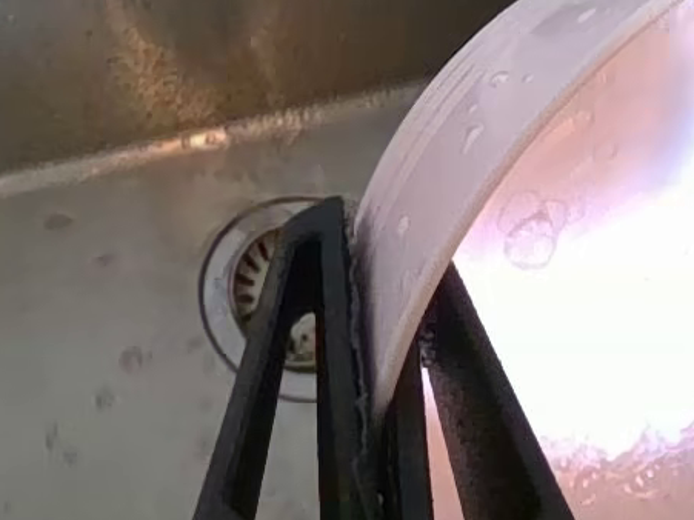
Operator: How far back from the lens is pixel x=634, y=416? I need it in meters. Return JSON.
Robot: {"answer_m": 0.189}
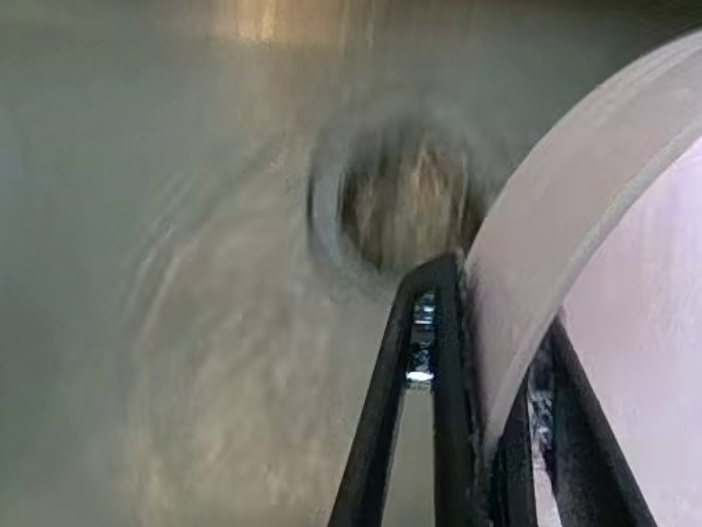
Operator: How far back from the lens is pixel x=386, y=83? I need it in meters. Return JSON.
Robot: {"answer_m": 0.505}
